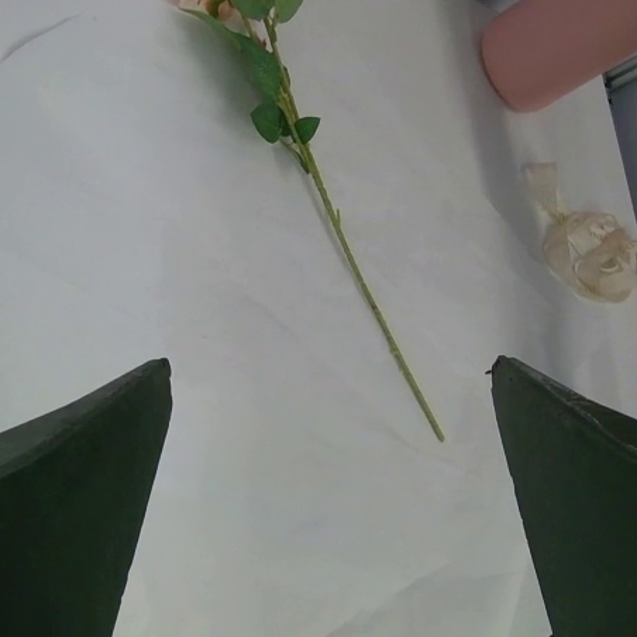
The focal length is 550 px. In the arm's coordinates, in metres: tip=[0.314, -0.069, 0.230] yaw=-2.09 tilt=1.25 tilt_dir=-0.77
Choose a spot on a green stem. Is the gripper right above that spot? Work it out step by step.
Green stem: pixel (286, 102)
Going straight down, the gripper lands at: (115, 421)
Offset right in the image ≈ 0.101 m
Offset up in the image ≈ 0.251 m
Image right, in the arm's axes = (cos(yaw), sin(yaw)) = (cos(-2.09), sin(-2.09)) = (-0.496, -0.868)
Image up, in the arm's axes = (-sin(yaw), cos(yaw)) = (0.868, -0.496)
Move = offset right * image right + offset up * image up = 0.101 * (-0.496, -0.868) + 0.251 * (0.868, -0.496) = (0.168, -0.212) m
New position = tip + move = (0.314, -0.069) + (0.168, -0.212) = (0.482, -0.281) m
Length of the move = sqrt(0.168^2 + (-0.212)^2) = 0.270 m
Lined up (within 0.02 m)? 0.270 >= 0.02, so no
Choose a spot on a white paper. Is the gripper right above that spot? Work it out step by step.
White paper: pixel (93, 217)
Going straight down, the gripper lands at: (115, 421)
Offset right in the image ≈ -0.026 m
Offset up in the image ≈ 0.121 m
Image right, in the arm's axes = (cos(yaw), sin(yaw)) = (cos(-2.09), sin(-2.09)) = (-0.496, -0.868)
Image up, in the arm's axes = (-sin(yaw), cos(yaw)) = (0.868, -0.496)
Move = offset right * image right + offset up * image up = -0.026 * (-0.496, -0.868) + 0.121 * (0.868, -0.496) = (0.118, -0.037) m
New position = tip + move = (0.314, -0.069) + (0.118, -0.037) = (0.432, -0.106) m
Length of the move = sqrt(0.118^2 + (-0.037)^2) = 0.124 m
Lined up (within 0.02 m)? 0.124 >= 0.02, so no
